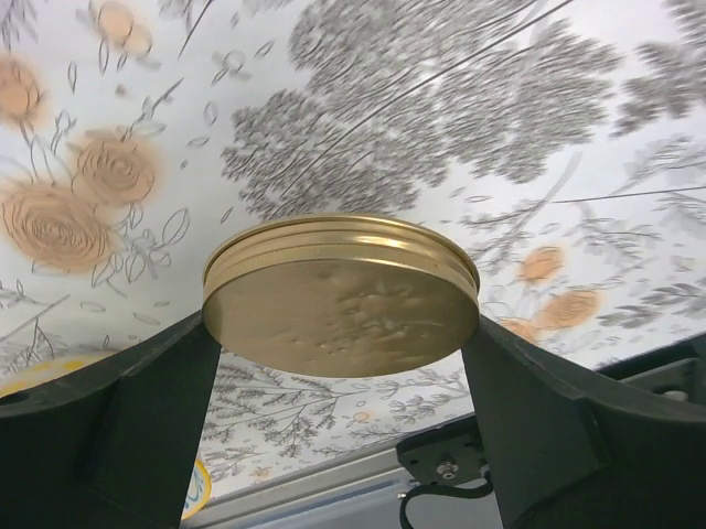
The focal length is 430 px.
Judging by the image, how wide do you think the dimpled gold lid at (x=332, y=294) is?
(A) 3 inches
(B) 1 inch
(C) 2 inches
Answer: (A)
